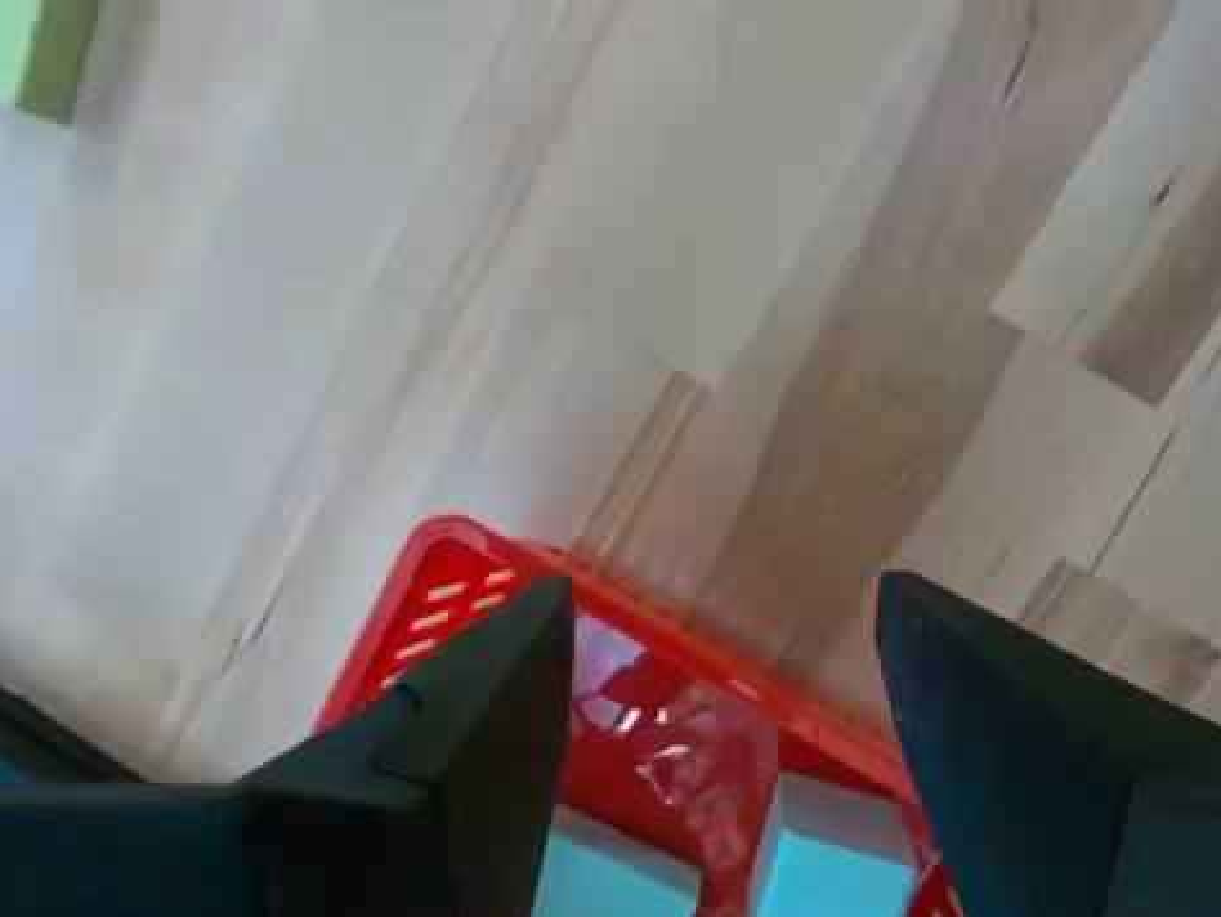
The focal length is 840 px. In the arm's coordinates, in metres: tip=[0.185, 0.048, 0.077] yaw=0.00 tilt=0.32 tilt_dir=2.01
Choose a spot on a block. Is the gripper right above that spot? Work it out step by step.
Block: at (3, 50)
Going straight down, the gripper lands at: (757, 525)
Gap right in the picture ≈ -0.186 m
Gap up in the picture ≈ 0.118 m
Picture right, in the arm's axes = (cos(yaw), sin(yaw)) = (cos(0.00), sin(0.00)) = (1.000, 0.000)
Picture up, in the arm's axes = (-sin(yaw), cos(yaw)) = (0.000, 1.000)
Move = gap right · picture right + gap up · picture up = -0.186 · (1.000, 0.000) + 0.118 · (0.000, 1.000) = (-0.186, 0.118) m
New position = tip + move = (0.185, 0.048) + (-0.186, 0.118) = (-0.001, 0.166) m
Length of the move = √((-0.186)² + 0.118²) = 0.220 m
Lined up (within 0.02 m)? 0.220 ≥ 0.02, so no
